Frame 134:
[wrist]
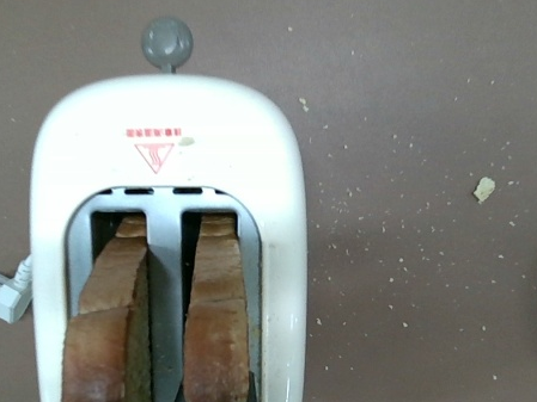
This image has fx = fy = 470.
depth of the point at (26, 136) 35.7 centimeters
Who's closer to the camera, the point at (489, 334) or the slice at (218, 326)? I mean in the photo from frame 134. The slice at (218, 326)
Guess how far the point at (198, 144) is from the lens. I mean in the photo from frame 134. 20.3 centimeters
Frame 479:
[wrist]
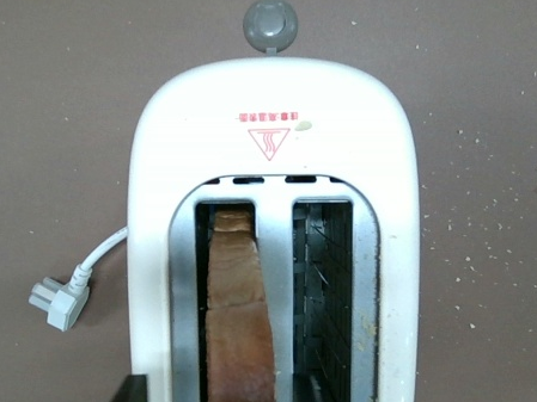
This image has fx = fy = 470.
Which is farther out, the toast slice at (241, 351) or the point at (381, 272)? The point at (381, 272)
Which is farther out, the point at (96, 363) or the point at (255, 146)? The point at (96, 363)
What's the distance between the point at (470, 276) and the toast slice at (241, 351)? 29.0 centimeters
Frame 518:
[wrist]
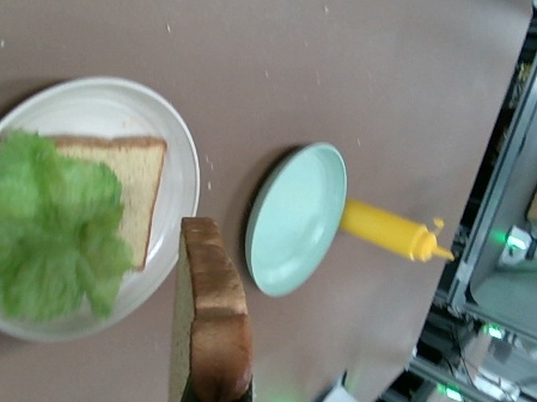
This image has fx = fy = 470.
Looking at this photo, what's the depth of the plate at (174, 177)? 40.5 centimeters
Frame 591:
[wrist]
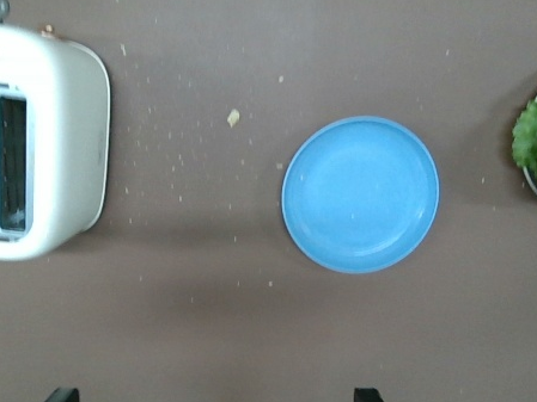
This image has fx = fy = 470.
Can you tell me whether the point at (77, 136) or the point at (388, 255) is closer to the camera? The point at (77, 136)
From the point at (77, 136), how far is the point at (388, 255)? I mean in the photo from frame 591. 40.6 centimeters
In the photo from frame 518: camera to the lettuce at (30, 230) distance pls 28.6 centimeters
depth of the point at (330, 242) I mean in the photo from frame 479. 21.7 centimeters
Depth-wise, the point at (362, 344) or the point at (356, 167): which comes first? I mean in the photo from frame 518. The point at (356, 167)
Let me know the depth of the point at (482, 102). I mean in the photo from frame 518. 122.1 centimeters
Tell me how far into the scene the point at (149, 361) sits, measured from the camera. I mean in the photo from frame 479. 19.5 centimeters
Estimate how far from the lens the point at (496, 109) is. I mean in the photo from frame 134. 36.8 centimeters
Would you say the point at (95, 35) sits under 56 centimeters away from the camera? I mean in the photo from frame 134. Yes
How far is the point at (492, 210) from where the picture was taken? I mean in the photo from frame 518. 210.9 centimeters
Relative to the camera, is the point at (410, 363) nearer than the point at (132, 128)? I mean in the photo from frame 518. No
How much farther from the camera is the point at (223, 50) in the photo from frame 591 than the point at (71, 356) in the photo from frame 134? 43.0 centimeters
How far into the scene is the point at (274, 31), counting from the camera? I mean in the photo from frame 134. 35.8 centimeters
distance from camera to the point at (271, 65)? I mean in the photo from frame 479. 19.7 centimeters
